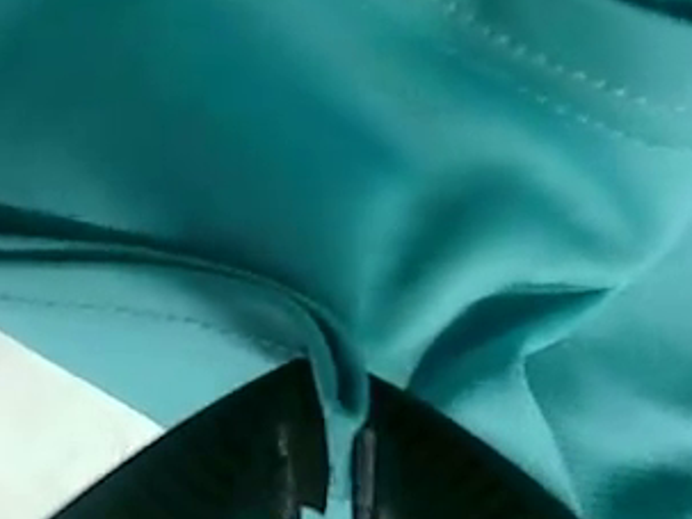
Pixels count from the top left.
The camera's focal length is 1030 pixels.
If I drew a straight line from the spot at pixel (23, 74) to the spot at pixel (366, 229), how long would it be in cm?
4.9 cm

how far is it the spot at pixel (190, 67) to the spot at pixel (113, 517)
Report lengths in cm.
6.0 cm

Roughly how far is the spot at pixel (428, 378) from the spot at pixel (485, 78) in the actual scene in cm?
4.4 cm

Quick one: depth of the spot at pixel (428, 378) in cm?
14.7 cm

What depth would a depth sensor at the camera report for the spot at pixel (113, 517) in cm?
10.3 cm

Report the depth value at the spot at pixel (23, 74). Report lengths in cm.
13.7 cm

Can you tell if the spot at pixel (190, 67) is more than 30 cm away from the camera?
nope

